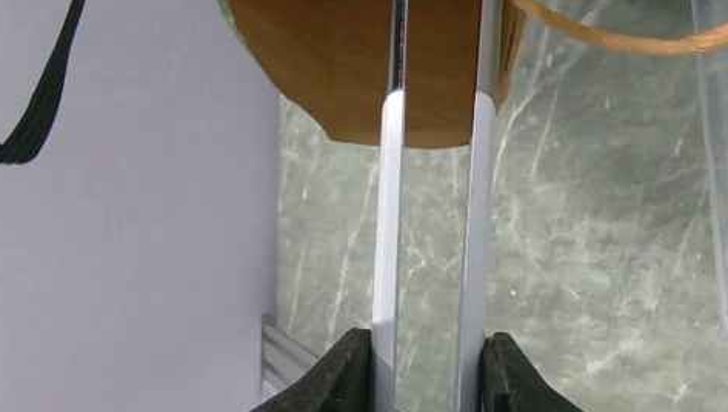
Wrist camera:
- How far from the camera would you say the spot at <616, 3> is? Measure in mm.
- 315 mm.
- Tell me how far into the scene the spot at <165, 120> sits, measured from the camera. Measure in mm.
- 653 mm.
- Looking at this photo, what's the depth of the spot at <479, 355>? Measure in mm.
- 128 mm.
